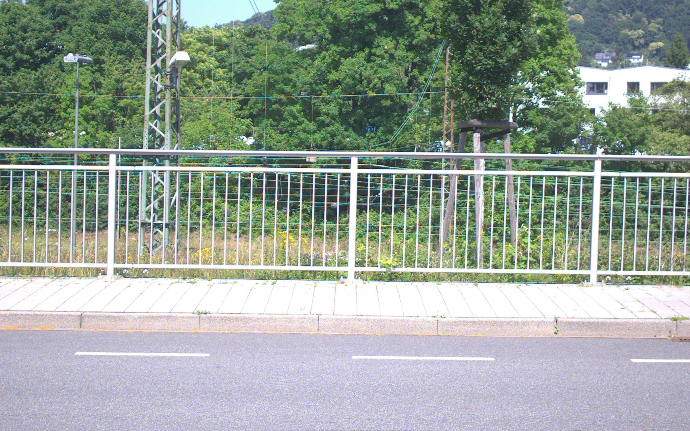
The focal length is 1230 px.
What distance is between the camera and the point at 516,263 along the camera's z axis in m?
14.5

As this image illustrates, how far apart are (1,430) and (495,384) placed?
121 inches

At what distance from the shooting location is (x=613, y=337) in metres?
9.70

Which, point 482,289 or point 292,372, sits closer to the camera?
point 292,372

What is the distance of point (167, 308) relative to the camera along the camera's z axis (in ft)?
34.1

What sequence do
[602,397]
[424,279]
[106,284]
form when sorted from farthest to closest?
1. [424,279]
2. [106,284]
3. [602,397]

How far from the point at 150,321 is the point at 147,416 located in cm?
388

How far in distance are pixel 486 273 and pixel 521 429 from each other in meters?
6.55

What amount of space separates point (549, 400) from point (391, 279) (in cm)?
504

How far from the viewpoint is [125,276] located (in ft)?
39.5

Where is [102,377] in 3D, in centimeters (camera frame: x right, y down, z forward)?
(-149, 103, 764)

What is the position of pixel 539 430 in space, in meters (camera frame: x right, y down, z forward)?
(1.01, 1.11, 6.29)

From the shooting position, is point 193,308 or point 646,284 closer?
point 193,308

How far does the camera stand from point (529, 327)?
1028 cm

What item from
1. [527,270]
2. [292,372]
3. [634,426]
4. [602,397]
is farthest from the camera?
[527,270]

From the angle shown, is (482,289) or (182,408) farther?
(482,289)

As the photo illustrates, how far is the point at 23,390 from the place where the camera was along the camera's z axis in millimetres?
7136

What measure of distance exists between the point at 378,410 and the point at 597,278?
6.11m

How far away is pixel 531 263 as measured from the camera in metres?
14.0

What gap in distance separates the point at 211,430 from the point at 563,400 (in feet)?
7.12

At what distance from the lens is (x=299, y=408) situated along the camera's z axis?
6706 mm

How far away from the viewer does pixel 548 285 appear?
11820 mm

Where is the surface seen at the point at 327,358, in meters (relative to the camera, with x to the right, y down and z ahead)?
(-0.11, 1.00, 8.43)
